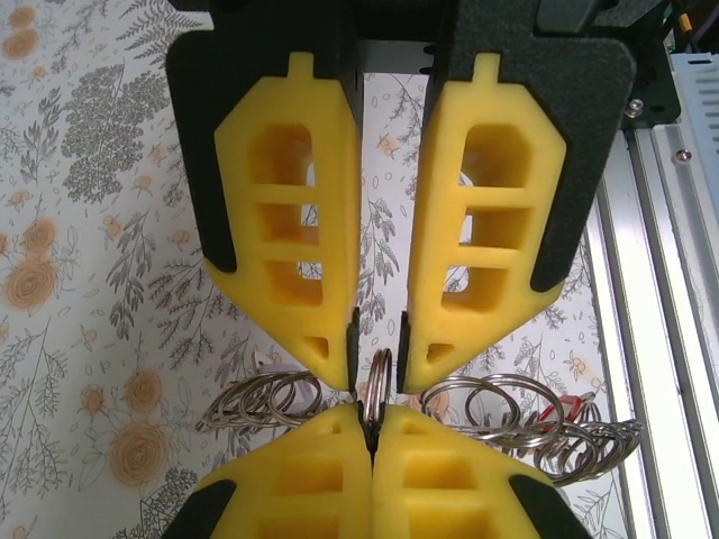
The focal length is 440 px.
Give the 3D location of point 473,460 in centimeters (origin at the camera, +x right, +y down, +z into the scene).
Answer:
(1.8, 3.0, 7.0)

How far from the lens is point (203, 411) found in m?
0.300

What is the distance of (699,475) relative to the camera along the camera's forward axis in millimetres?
255

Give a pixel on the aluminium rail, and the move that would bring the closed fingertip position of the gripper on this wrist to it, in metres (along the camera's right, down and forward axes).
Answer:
(663,281), offset (0.203, -0.027, 0.202)

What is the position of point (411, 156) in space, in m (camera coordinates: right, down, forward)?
(0.039, -0.091, 0.352)

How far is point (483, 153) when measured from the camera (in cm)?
8.3

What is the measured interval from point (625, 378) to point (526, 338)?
6.5 cm

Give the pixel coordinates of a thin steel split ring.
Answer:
(380,382)

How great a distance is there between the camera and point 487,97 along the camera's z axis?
0.065 meters

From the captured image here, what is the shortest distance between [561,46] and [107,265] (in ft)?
1.220

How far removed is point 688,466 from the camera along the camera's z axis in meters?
0.257

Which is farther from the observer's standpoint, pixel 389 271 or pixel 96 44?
pixel 96 44

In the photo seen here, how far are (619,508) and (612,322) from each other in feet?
0.366

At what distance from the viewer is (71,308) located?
34.0 centimetres

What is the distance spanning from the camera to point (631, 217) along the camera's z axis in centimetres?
31.4

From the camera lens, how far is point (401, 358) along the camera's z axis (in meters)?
0.091

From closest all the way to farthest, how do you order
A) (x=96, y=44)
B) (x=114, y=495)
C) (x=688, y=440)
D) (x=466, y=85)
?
1. (x=466, y=85)
2. (x=688, y=440)
3. (x=114, y=495)
4. (x=96, y=44)

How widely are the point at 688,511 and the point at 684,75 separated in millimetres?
321

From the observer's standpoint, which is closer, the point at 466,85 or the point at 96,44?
the point at 466,85
